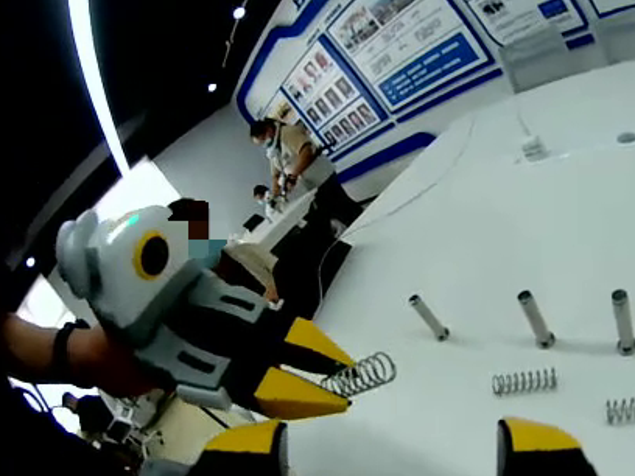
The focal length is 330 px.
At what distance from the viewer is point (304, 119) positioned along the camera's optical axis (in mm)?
3762

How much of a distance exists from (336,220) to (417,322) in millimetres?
2241

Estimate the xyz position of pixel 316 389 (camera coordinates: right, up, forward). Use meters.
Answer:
(-0.003, -0.077, 0.155)

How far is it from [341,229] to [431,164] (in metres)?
1.75

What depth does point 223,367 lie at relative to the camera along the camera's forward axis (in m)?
0.16

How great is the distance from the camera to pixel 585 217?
10.79 inches

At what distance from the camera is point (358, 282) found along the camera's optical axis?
0.57 metres

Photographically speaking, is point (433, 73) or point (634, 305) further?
point (433, 73)

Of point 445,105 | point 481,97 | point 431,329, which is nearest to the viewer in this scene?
point 431,329

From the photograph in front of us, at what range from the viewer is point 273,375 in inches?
6.37

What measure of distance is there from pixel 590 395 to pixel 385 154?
3341 millimetres

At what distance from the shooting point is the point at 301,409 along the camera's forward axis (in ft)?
0.49

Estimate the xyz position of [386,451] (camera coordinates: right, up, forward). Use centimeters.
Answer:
(5.2, -18.8, 24.0)

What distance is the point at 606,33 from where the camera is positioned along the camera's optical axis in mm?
536

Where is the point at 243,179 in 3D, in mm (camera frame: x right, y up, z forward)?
(-1075, 832, 4577)

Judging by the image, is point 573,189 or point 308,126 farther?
point 308,126

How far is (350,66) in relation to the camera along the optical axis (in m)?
2.73

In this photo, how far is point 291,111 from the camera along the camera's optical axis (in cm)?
381.4

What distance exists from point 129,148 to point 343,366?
16.055 ft

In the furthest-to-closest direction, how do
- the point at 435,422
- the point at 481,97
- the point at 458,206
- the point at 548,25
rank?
the point at 481,97 → the point at 548,25 → the point at 458,206 → the point at 435,422

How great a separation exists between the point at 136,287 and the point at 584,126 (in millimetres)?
670

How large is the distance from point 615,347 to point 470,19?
7.654 feet

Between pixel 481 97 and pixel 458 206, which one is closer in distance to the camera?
pixel 458 206
